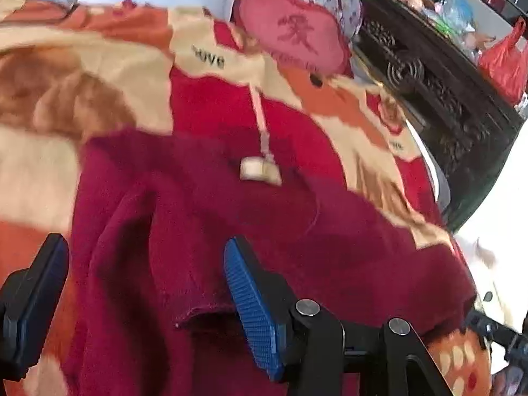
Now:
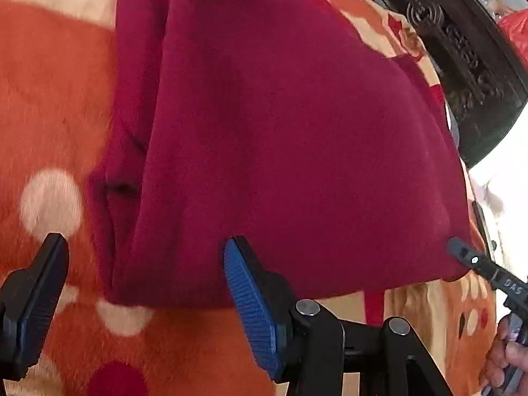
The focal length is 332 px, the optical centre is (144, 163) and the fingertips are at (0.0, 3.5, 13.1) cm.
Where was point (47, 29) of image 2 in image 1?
[24, 244]
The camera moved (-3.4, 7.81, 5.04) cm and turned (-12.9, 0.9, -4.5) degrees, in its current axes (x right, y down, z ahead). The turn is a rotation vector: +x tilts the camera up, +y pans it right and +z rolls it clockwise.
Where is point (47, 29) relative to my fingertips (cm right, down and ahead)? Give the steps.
In image 1: (24, 244)
Lens distortion: too large to triangulate
Depth by eye: about 17.9 cm
Right of the camera: about -5.8 cm
Down from the camera: about -7.9 cm
Offset = (right, down, depth) - fingertips = (-5.8, -7.9, 17.9) - (0.0, 3.5, 13.1) = (-5.8, -11.4, 4.8) cm
If I closed now, would that point be between the fingertips? no
